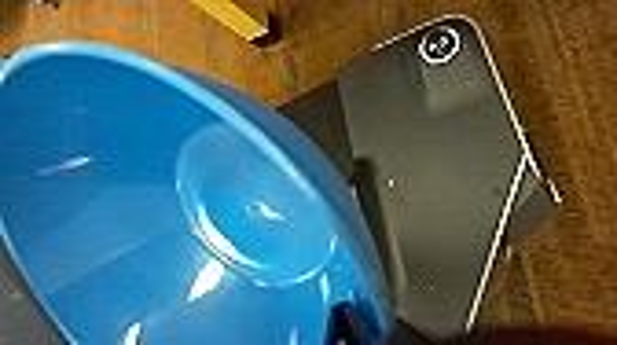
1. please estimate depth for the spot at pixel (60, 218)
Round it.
16 cm
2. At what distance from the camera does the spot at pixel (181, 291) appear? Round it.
19 cm
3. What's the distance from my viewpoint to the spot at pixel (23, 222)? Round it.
16 cm
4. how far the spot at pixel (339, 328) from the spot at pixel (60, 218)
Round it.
14 cm
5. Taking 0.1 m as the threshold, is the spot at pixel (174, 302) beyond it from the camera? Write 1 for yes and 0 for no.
1
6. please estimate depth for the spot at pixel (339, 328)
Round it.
11 cm
